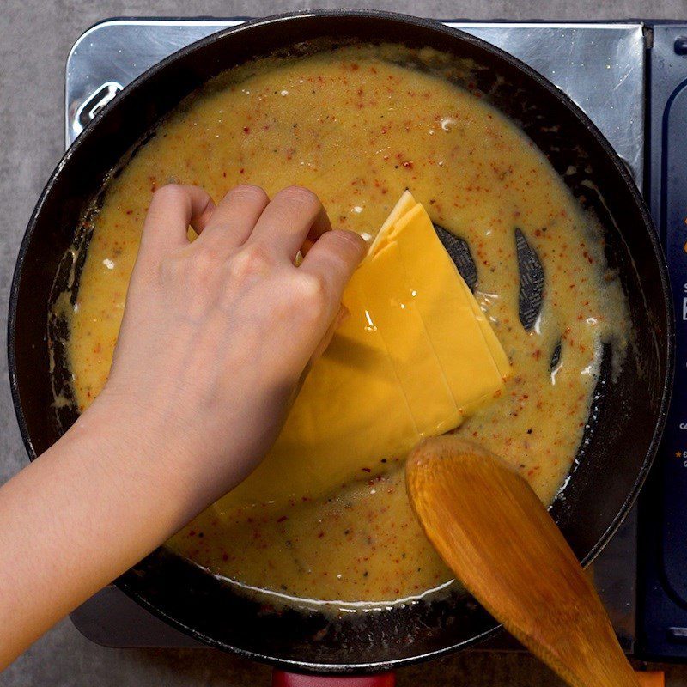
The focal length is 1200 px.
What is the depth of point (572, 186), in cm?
50.6
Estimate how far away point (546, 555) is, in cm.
45.0
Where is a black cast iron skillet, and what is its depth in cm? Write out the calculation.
Position in the image: (606, 423)
Endpoints: (55, 171), (637, 485)
Size in pixels = √((637 - 55)² + (485 - 171)²) = 661 px
Real size ≈ 27.5 cm
Depth = focal length · real size / size in pixels = 1200 · 27.5 / 661 = 49.9 cm
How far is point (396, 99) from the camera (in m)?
0.508
